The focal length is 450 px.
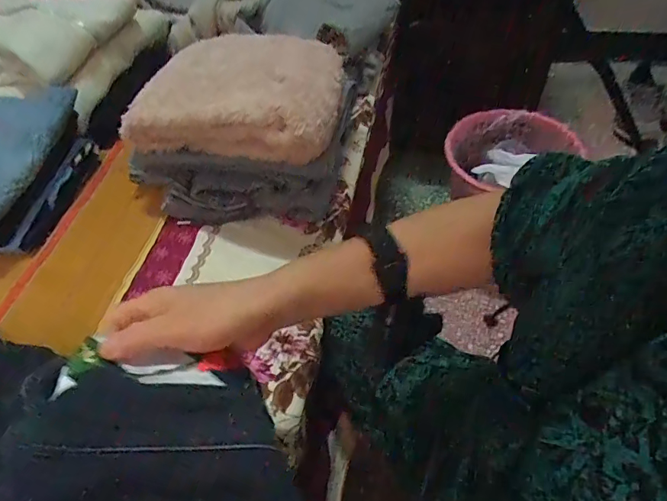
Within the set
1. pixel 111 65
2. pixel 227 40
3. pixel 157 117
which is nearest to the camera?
pixel 157 117

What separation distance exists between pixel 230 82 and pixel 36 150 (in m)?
0.284

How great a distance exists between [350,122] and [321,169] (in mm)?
206

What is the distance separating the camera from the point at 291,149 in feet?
1.731

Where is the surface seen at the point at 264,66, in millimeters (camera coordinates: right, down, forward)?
(-91, -242, 594)

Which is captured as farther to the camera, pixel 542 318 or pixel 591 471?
pixel 542 318

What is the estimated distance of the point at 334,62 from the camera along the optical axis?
63.2cm

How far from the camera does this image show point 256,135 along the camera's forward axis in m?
0.497

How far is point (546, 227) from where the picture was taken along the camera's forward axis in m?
0.327

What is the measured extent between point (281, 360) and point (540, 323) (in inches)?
10.48

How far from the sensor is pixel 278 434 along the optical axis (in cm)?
44.9

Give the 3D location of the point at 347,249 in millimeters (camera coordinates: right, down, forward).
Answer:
(11, -1, 350)

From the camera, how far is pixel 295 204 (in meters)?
0.611

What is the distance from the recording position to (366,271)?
348 mm

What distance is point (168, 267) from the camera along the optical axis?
22.50 inches

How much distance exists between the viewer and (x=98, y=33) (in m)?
0.709

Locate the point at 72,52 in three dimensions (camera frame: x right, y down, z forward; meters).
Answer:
(-0.389, -0.296, 0.674)

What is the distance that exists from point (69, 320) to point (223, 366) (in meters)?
0.322

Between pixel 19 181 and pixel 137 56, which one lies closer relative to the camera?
pixel 19 181

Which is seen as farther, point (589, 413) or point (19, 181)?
point (19, 181)

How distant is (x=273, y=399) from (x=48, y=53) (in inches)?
22.85

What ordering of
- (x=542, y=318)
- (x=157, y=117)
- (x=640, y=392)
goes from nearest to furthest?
(x=640, y=392) < (x=542, y=318) < (x=157, y=117)
